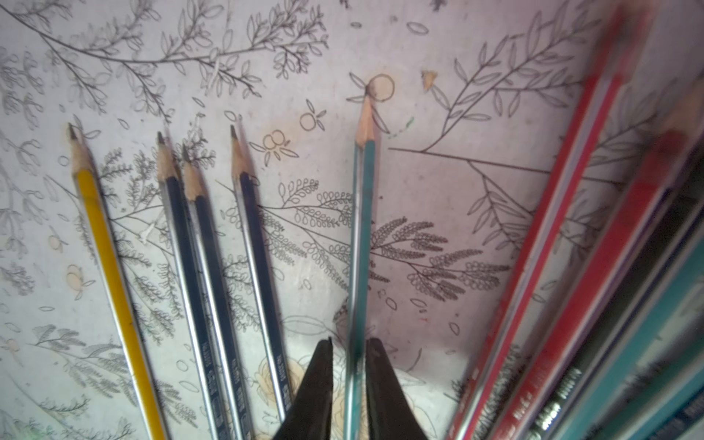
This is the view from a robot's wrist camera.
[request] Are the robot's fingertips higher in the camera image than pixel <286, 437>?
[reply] yes
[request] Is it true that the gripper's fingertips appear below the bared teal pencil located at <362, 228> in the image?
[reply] yes
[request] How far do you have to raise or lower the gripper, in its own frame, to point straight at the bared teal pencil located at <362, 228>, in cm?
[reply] up 4.4 cm
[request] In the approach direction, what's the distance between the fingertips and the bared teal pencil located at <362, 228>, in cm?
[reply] around 1.6 cm
